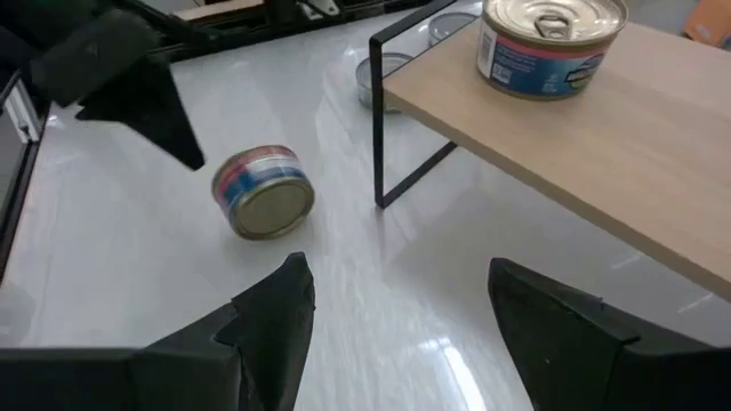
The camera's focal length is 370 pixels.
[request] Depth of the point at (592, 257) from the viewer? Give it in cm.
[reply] 33.8 cm.
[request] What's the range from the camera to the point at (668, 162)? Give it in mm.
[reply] 206 mm.
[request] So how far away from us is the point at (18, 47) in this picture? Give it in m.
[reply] 0.200 m.
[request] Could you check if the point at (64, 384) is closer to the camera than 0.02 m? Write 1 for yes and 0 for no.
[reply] 0
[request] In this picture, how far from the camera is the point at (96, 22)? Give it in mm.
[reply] 169 mm.
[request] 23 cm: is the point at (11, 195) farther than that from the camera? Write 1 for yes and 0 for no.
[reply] 1
